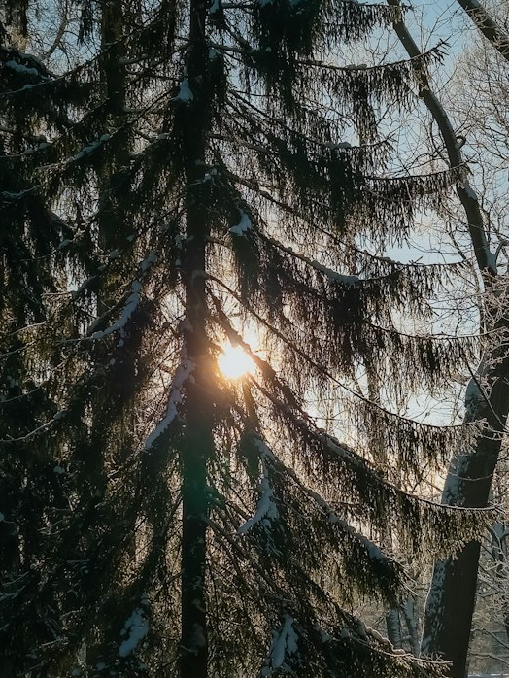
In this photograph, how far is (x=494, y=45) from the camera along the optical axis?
12958 millimetres

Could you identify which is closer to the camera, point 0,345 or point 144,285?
point 144,285

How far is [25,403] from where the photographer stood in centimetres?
999

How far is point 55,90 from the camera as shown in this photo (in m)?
9.46

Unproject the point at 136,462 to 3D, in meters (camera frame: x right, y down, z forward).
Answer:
(-0.93, 0.97, 7.87)

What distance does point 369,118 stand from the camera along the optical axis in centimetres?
877

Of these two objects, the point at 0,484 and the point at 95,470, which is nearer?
the point at 95,470

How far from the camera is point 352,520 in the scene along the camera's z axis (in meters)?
8.73

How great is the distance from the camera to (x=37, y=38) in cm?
1384

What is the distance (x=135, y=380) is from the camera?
8176 millimetres

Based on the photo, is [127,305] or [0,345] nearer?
[127,305]

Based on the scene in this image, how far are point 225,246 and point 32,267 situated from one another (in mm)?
3506

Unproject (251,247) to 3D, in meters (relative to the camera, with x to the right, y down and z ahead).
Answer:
(-0.03, -0.72, 8.08)

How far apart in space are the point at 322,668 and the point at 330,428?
6.76 feet

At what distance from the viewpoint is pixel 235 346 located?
27.9 feet

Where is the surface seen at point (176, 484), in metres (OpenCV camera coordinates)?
(-0.66, 1.22, 8.45)

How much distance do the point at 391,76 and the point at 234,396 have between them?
3.02 meters

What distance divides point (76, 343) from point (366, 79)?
3314mm

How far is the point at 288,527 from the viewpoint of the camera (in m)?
7.58

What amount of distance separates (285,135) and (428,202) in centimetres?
133

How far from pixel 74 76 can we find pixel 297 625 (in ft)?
17.0
